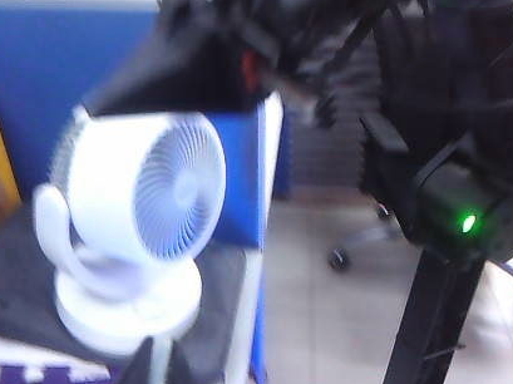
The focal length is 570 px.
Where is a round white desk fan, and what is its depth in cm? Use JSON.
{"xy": [128, 206], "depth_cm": 63.7}
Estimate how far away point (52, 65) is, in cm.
92.8
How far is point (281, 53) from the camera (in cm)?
29.3
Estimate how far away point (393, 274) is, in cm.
210.2
